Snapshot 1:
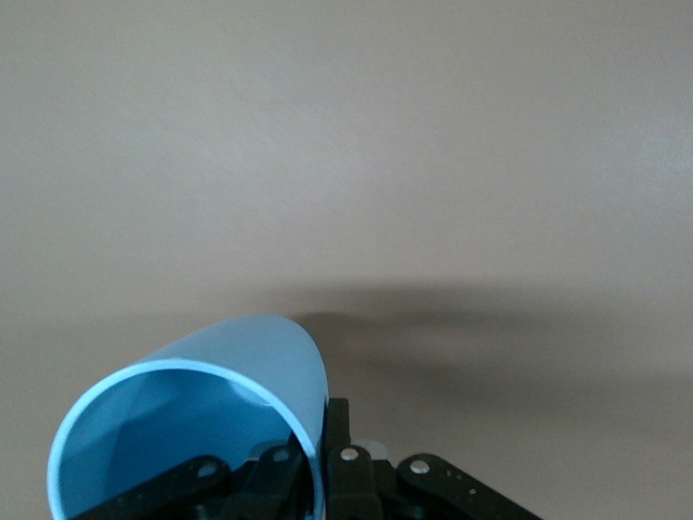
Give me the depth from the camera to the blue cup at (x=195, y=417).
Around 0.18 m
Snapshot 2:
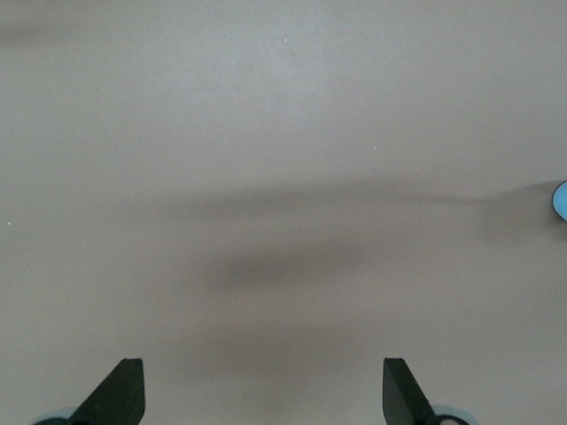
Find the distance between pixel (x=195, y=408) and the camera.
Around 0.61 m
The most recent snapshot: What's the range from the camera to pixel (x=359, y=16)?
Around 0.48 m
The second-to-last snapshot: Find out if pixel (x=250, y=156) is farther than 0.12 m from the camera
Yes
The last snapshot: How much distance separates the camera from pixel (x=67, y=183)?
Around 0.54 m
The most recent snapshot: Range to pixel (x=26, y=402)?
Around 0.61 m
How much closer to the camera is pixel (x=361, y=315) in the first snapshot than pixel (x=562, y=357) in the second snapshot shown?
0.32 m
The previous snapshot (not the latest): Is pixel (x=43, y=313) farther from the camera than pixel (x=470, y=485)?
Yes
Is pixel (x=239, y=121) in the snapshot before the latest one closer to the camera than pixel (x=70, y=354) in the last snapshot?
Yes
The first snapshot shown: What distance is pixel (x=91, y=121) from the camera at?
Around 0.25 m
